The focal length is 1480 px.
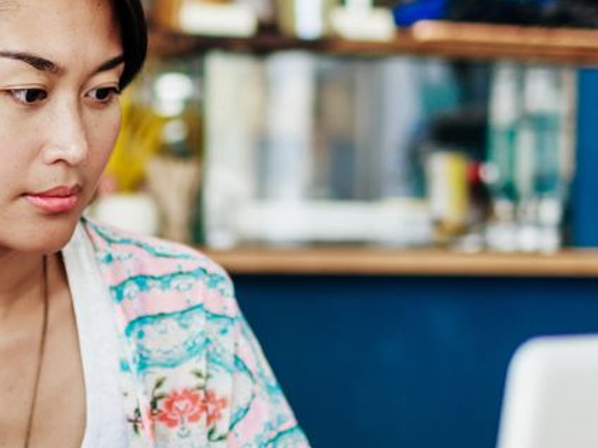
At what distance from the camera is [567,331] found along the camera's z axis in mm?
2933

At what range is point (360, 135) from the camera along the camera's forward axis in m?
2.95

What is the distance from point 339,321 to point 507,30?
663 mm

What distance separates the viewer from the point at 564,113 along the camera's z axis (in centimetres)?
302

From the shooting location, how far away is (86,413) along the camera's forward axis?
4.70 ft

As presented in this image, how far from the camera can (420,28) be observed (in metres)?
2.89

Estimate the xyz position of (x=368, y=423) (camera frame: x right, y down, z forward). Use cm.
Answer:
(13, 37, 279)

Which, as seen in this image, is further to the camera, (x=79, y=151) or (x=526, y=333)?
(x=526, y=333)

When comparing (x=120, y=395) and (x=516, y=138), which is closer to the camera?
(x=120, y=395)

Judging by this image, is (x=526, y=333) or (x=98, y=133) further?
(x=526, y=333)

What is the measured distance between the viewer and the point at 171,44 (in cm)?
278

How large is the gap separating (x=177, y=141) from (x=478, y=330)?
0.67 metres

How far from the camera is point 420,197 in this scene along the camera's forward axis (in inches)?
117

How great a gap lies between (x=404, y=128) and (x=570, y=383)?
7.75ft

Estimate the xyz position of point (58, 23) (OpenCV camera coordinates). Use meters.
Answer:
(-0.21, -0.18, 1.31)

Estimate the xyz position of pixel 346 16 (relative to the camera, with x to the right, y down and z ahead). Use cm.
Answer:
(9, -41, 300)

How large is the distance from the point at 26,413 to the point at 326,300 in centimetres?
136

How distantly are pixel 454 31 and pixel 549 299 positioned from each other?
54cm

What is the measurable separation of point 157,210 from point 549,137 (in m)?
0.80

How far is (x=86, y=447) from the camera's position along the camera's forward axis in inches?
55.1

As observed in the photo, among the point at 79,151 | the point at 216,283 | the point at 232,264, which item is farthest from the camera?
the point at 232,264

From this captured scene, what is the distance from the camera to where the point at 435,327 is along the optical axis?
2836mm

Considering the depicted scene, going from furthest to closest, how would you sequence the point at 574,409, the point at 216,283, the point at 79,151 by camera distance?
the point at 216,283
the point at 79,151
the point at 574,409
